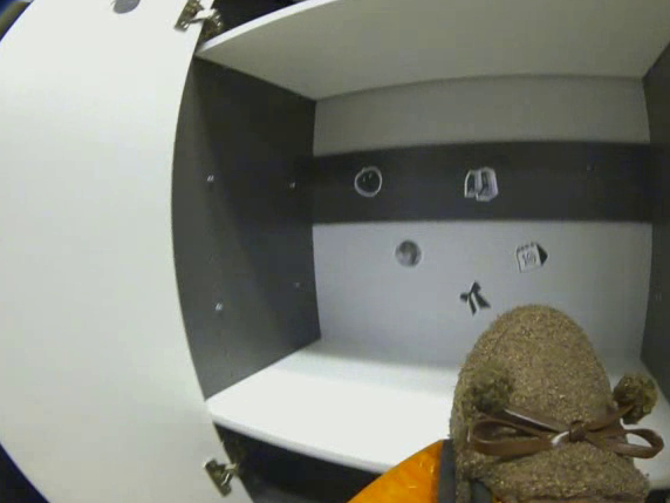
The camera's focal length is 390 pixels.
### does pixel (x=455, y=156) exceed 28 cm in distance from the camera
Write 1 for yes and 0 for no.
1

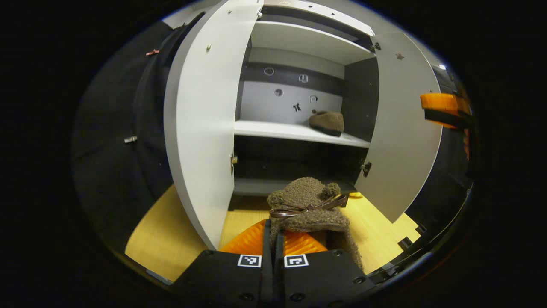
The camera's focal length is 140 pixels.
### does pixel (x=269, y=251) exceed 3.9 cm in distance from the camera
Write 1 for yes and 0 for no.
1

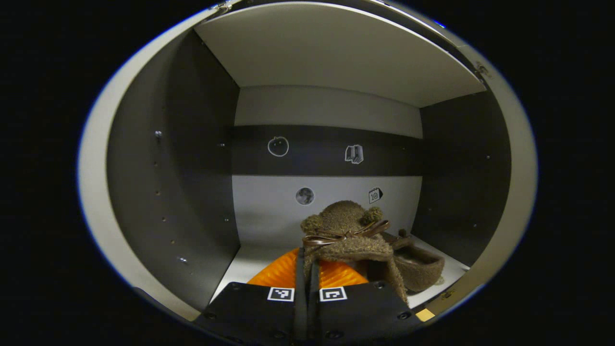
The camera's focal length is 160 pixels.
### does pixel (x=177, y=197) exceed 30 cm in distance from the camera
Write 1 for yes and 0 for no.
0

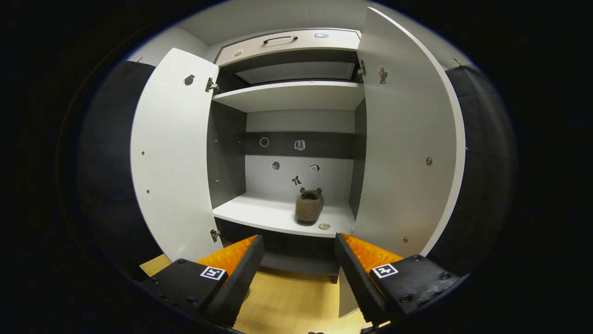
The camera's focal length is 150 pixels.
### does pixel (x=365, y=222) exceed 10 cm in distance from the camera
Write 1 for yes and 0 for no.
1

